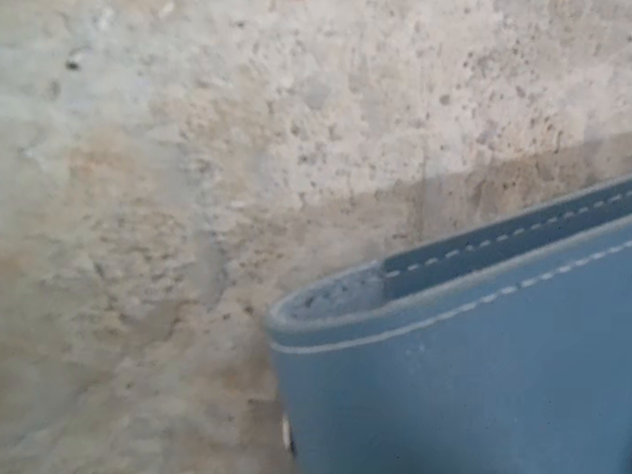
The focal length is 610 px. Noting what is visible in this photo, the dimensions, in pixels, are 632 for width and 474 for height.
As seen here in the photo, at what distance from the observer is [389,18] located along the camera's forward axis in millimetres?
84

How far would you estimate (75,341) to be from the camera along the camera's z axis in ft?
0.275

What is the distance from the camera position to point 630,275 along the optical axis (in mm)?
80

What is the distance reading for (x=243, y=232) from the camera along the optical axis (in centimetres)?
8.5

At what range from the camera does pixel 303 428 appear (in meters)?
0.078

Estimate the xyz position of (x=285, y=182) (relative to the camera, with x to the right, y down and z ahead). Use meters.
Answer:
(-0.004, -0.007, 0.085)

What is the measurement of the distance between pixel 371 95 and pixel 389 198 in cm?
1.4

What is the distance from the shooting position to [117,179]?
0.267ft

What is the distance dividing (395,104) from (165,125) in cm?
3.0

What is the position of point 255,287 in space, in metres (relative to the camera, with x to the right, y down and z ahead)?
(-0.008, 0.007, 0.087)

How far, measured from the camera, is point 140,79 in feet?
0.262

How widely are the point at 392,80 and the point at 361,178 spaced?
1.4 cm

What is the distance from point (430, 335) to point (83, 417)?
46mm

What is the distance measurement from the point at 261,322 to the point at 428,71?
0.134 ft

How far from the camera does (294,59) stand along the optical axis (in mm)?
83

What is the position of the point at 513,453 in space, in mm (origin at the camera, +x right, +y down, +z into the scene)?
(28, 29, 81)

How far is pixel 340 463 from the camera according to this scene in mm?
78

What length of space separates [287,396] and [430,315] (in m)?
0.020
